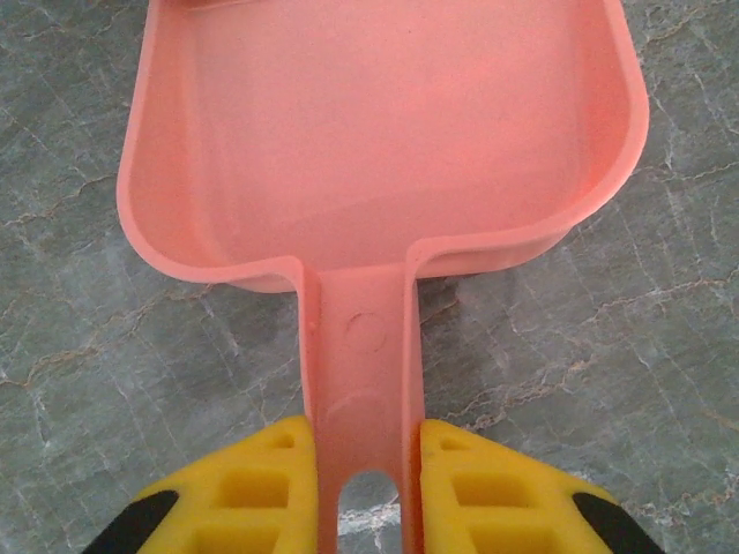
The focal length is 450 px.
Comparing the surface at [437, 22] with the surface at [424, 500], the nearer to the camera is the surface at [424, 500].
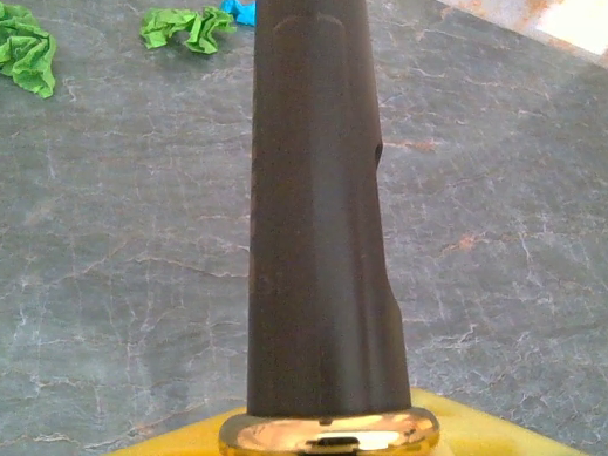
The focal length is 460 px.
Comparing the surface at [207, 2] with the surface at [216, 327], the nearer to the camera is the surface at [216, 327].
